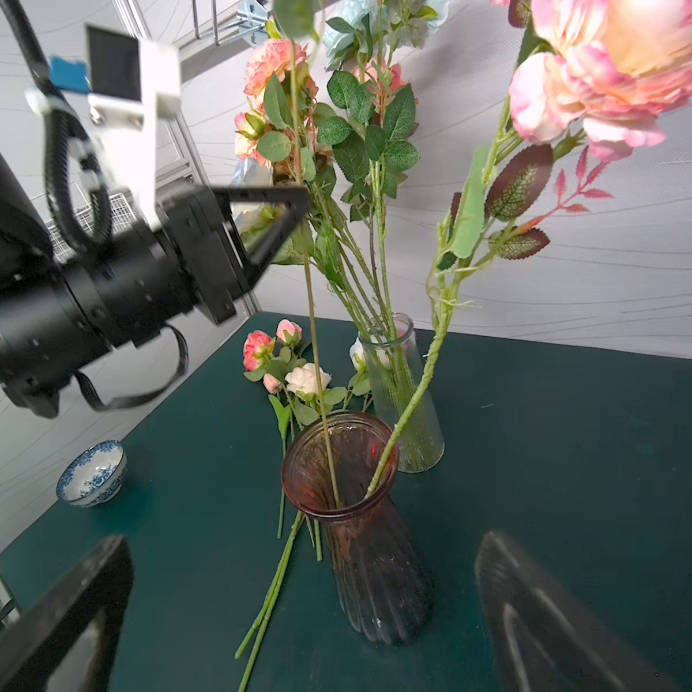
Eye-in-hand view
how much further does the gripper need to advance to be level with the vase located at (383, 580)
Along where the gripper points, the separation between its tips and the vase located at (383, 580) is 16.3 centimetres.
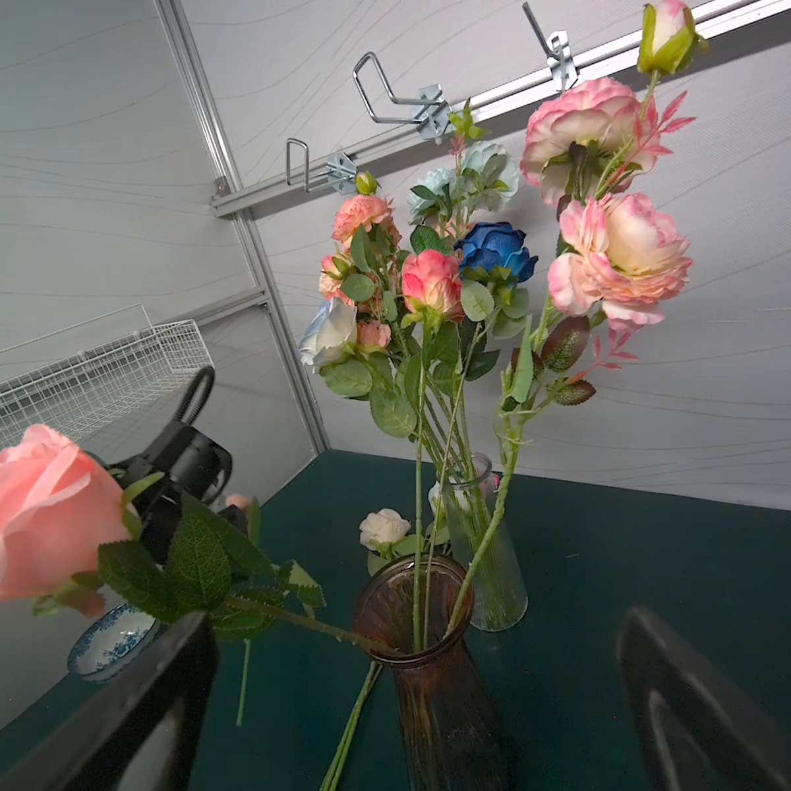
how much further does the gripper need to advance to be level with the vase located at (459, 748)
Along where the gripper points, the separation between its tips and the vase located at (459, 748) is 14.2 centimetres.
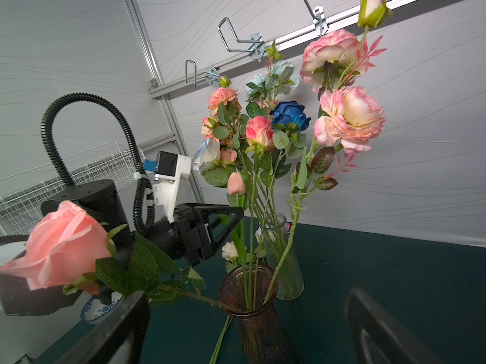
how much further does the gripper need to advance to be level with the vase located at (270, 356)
Along where the gripper points, the separation between its tips and the vase located at (270, 356) is 14.2 centimetres.
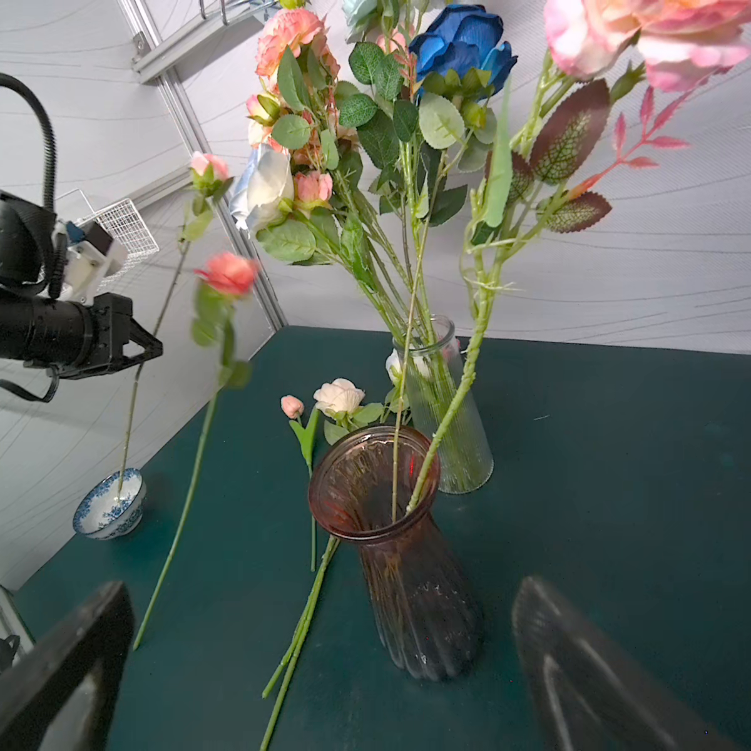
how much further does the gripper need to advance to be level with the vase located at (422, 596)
Along where the gripper points, the separation between its tips and the vase located at (422, 596) is 16.1 centimetres.
